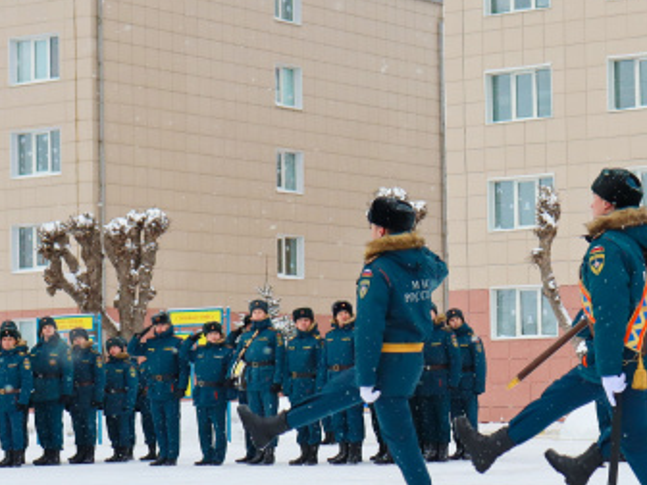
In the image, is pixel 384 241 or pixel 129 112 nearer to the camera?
pixel 384 241

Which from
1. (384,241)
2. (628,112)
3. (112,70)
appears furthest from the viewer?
(112,70)

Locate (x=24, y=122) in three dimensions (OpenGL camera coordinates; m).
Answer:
(-7.47, 3.00, -50.08)

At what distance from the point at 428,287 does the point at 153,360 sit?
530 inches

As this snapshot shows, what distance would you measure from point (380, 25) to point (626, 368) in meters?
49.2

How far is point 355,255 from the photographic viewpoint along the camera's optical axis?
57.4 meters

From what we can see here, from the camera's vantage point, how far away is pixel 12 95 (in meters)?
50.2

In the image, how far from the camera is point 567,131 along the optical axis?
42.6 meters

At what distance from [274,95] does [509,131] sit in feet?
40.0

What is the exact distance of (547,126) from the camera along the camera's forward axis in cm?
4298

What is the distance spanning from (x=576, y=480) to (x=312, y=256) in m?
45.1

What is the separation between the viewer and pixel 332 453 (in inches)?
1001

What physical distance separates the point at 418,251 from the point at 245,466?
1177 cm

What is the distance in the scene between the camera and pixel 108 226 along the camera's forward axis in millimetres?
44794

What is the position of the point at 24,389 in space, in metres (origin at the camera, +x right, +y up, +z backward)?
(-3.59, -1.78, -23.95)

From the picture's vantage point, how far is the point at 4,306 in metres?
50.3

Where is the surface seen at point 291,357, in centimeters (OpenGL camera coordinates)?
(-37, -133, -2289)

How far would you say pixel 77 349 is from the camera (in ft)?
82.1

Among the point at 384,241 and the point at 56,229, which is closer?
the point at 384,241

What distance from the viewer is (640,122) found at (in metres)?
41.6

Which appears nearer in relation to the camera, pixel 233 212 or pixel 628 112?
pixel 628 112

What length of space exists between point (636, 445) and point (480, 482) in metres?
7.96

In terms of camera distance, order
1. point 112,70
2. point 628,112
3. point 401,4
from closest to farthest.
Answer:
point 628,112 → point 112,70 → point 401,4
